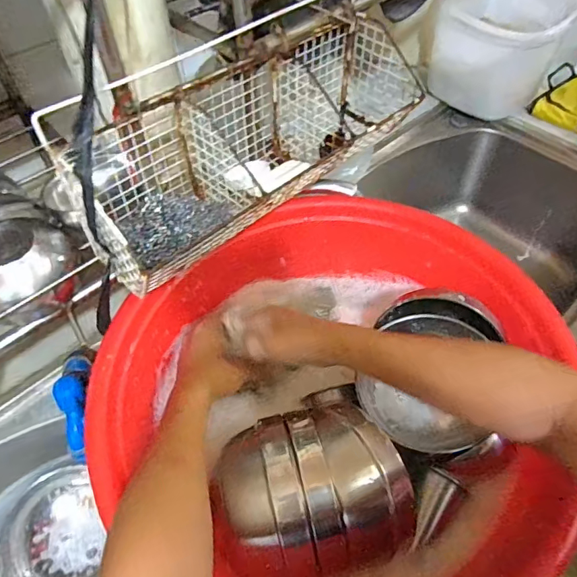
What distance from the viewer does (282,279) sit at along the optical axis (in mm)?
619

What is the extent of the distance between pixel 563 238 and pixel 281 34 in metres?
0.738

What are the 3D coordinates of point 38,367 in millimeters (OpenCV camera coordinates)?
(-317, 100, 607)

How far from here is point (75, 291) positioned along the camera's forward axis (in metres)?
0.488

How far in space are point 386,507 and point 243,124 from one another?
0.395 m

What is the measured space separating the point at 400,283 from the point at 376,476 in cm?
28.5

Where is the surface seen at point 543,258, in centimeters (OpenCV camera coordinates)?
(54.2, -6.4, 98.6)

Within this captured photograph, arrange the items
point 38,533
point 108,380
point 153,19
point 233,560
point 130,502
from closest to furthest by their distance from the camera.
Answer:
point 130,502
point 233,560
point 108,380
point 153,19
point 38,533

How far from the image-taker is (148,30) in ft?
1.558

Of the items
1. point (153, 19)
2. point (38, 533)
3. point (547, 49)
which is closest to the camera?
point (153, 19)

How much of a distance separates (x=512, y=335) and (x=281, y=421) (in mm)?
260

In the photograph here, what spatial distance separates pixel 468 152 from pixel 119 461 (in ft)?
2.915

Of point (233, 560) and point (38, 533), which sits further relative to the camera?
point (38, 533)

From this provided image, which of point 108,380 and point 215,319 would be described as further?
point 215,319

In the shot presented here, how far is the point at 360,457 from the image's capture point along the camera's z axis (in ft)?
1.263

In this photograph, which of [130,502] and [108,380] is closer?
[130,502]

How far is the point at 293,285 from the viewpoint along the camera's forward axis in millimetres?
611

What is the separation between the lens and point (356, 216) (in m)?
0.567

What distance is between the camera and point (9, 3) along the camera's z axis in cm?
63.4

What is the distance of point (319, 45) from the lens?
51.9 centimetres

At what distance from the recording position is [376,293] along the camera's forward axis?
23.99 inches

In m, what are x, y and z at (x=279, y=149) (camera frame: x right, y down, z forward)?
(-0.010, -0.165, 0.556)

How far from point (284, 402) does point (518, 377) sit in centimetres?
24.7
